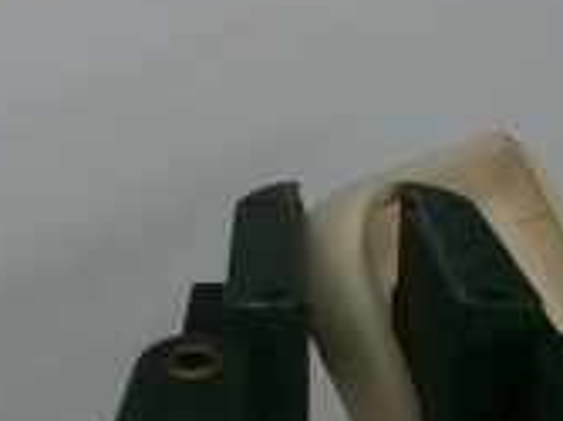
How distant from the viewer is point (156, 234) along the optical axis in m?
0.255

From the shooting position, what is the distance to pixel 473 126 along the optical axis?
0.302 m

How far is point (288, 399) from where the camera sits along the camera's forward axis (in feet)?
0.260

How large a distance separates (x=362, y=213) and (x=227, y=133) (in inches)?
7.13

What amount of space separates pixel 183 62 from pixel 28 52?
0.200 ft

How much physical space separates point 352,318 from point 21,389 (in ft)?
0.519

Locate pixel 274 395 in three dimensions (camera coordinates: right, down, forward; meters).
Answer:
(-0.001, 0.020, 0.079)

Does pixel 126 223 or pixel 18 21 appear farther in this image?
pixel 18 21

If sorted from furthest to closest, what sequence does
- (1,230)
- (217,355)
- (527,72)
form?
(527,72) > (1,230) > (217,355)

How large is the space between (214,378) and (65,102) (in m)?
0.231

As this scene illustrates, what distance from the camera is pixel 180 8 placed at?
0.313m

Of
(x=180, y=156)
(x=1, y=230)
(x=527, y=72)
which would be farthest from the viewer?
(x=527, y=72)

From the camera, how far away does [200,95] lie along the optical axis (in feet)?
0.950

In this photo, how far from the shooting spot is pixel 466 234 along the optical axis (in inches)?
3.60

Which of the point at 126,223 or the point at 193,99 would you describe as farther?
the point at 193,99

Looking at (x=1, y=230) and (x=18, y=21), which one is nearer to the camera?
(x=1, y=230)

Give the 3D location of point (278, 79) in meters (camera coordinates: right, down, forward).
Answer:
(-0.001, -0.054, 0.300)

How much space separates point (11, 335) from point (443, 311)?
0.596 ft

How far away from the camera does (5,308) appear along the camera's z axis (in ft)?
0.766

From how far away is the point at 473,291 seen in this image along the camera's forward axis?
78 millimetres

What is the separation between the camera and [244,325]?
0.078 meters

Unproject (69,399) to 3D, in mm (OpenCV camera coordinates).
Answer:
(-64, 57, 222)
